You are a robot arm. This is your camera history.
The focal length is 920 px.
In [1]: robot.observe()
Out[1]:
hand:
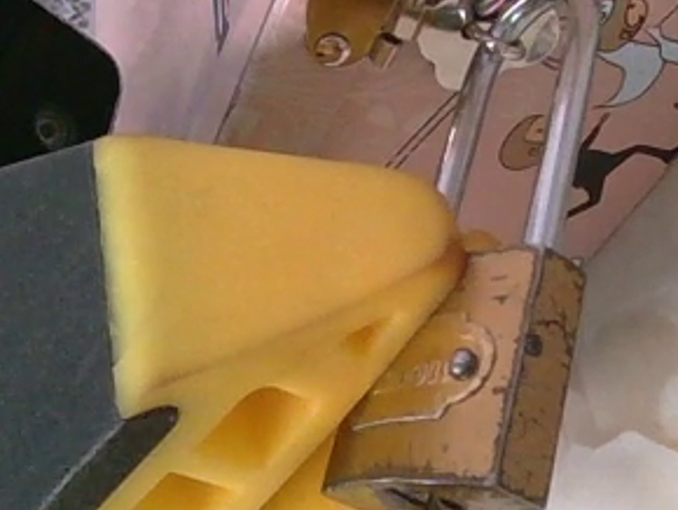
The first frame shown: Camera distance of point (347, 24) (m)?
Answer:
0.129 meters or so.
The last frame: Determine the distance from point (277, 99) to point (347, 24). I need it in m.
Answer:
About 0.021 meters apart.
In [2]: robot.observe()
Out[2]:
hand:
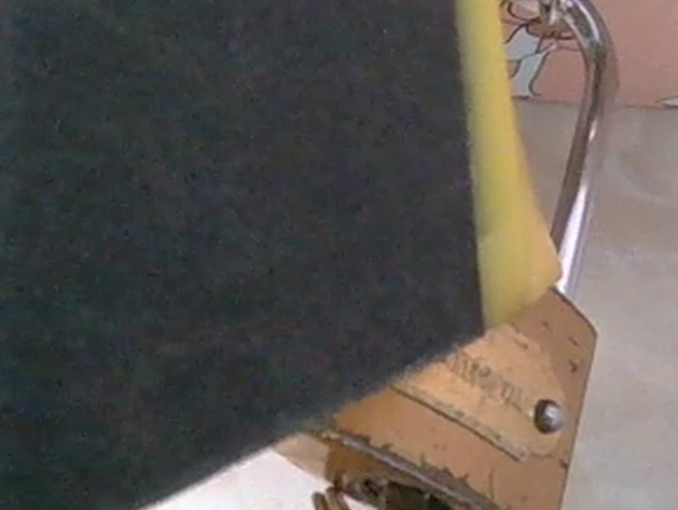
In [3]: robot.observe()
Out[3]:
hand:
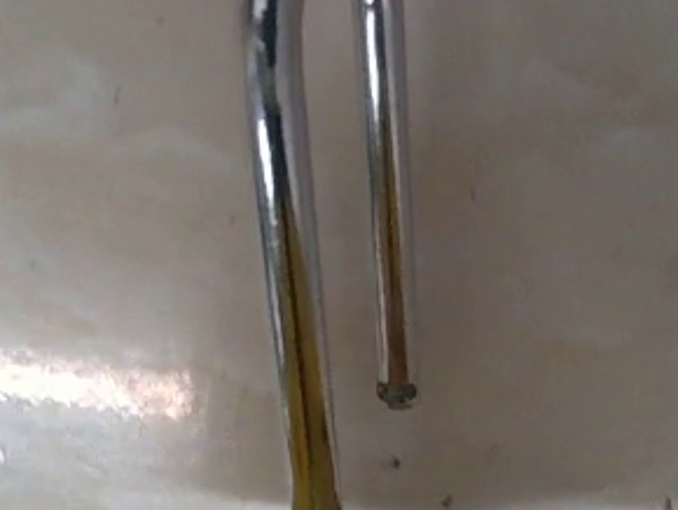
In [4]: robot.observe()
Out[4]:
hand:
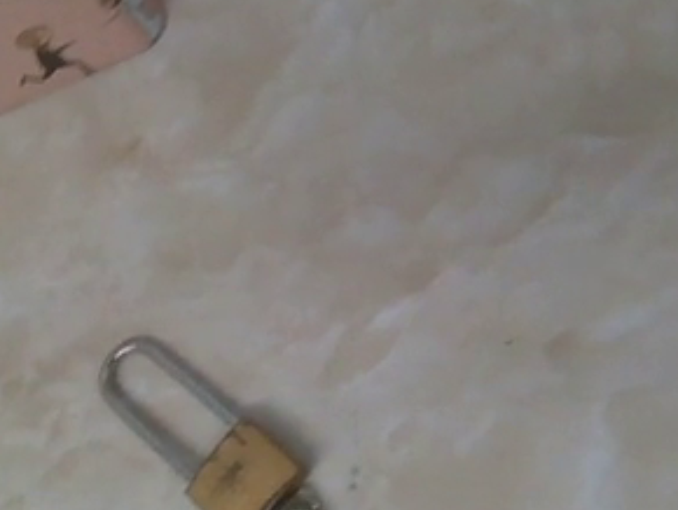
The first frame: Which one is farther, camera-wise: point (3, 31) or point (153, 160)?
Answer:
Point (3, 31) is the more distant one.
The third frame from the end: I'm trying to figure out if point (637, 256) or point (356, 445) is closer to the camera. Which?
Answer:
Point (356, 445), I think.
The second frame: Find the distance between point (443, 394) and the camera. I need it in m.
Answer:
0.080 meters or so.
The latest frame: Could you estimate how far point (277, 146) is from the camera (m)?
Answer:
Looks like 0.320 meters.
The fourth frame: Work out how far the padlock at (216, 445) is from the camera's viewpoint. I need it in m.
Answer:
0.295 meters or so.
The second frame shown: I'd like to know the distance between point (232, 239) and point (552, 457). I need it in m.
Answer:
My estimate is 0.053 meters.
